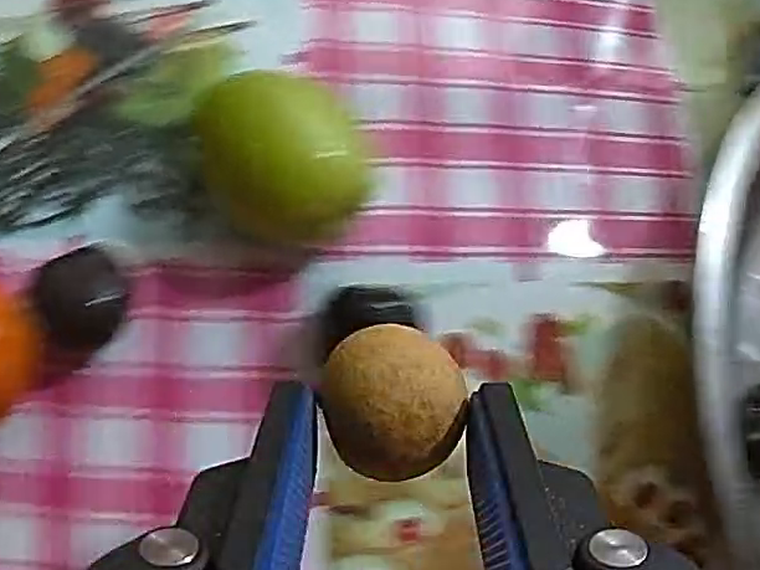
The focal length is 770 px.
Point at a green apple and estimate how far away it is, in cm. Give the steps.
Pixel: (282, 153)
Opposite edges: (266, 71), (303, 248)
Size in the image = sqrt((303 - 266)**2 + (248 - 71)**2) = 181 px
Physical size ~ 4.5 cm
Depth = focal length * physical size / size in the image = 770 * 4.5 / 181 = 19.1 cm
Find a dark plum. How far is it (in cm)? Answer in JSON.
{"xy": [80, 298], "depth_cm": 17.1}
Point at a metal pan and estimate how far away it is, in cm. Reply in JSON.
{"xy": [741, 199], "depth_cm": 19.5}
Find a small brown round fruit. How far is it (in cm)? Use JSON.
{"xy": [393, 401], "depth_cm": 11.7}
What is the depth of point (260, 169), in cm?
17.7
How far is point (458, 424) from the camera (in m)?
0.120
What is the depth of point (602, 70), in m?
0.243
